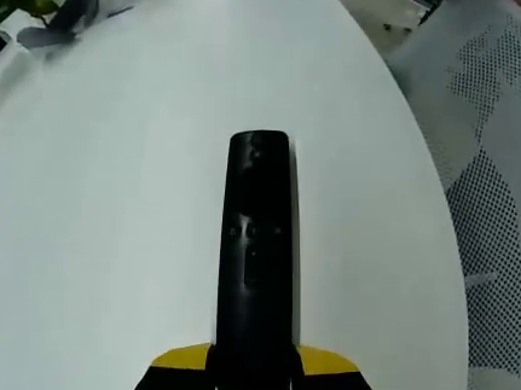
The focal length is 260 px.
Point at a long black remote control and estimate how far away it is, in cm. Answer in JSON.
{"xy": [253, 351], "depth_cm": 10.6}
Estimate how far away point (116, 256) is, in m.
0.147
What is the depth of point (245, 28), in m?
0.233
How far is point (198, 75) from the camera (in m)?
0.202
